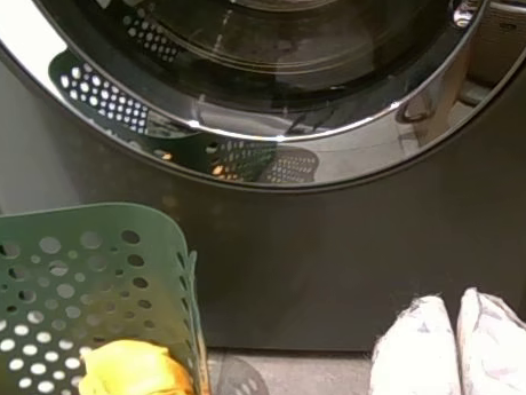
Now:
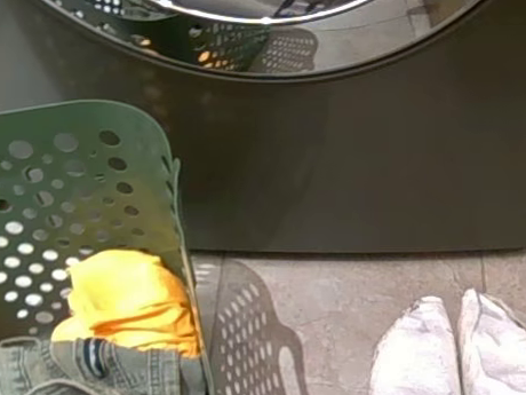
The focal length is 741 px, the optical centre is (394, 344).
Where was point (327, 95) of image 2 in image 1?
[325, 206]
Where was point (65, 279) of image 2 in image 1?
[77, 367]
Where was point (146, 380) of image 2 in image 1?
out of view
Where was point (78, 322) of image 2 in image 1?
out of view
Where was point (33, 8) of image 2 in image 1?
[70, 125]
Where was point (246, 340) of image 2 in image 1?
out of view
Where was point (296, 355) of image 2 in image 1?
out of view
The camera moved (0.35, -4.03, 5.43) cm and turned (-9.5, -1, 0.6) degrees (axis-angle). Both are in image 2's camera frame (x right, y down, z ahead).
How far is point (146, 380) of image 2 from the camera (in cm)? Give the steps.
Same point in image 1: out of view, so can't triangulate
Depth: about 71.6 cm
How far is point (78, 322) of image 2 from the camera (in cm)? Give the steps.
Same point in image 1: out of view, so can't triangulate
Depth: about 77.3 cm
